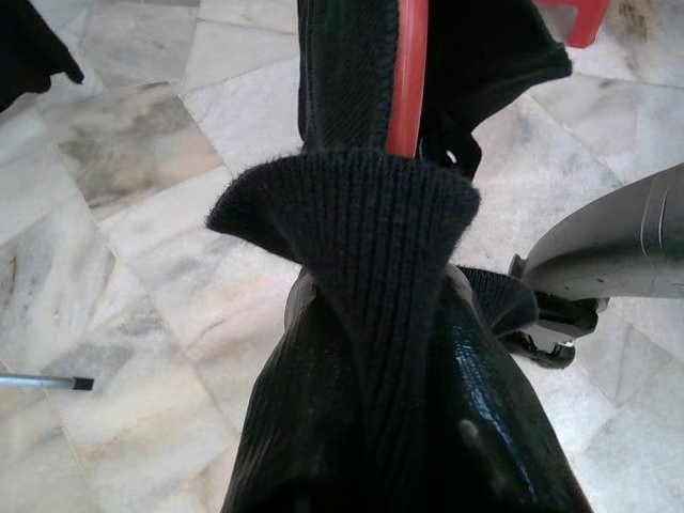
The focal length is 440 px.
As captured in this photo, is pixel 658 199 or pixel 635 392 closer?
pixel 658 199

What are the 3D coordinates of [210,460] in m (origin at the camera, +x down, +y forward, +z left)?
(0.364, 0.761, 0.243)

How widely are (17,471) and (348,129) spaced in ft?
3.330

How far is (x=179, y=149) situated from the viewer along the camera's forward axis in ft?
3.170

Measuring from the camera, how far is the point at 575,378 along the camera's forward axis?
734mm

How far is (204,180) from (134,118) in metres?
0.252

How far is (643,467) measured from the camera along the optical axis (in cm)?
68.3

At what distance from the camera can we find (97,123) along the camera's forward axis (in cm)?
100.2

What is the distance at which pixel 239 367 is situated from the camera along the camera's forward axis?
0.806 metres

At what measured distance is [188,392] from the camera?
0.797m

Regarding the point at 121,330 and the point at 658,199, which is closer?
the point at 658,199

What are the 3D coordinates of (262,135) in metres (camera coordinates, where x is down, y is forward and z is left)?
(-0.272, 0.967, 0.190)

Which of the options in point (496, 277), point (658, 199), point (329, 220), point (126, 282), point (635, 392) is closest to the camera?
point (329, 220)

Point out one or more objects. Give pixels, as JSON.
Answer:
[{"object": "ribbed collar", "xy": [353, 235]}]

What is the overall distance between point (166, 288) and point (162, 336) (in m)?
0.097

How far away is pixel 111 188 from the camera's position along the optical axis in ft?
3.100

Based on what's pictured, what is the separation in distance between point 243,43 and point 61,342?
0.791m

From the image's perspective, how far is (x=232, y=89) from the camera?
1.011 metres
